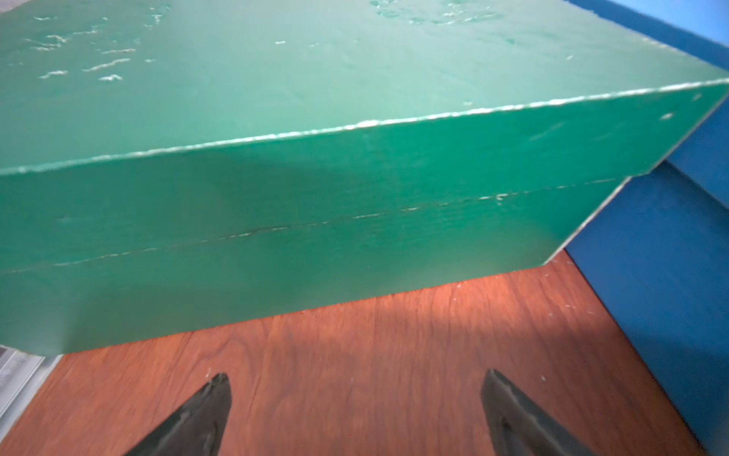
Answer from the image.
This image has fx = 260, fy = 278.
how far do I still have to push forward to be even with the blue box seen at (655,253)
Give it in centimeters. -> 5.5 cm.
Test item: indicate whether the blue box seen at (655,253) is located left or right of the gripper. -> Right.
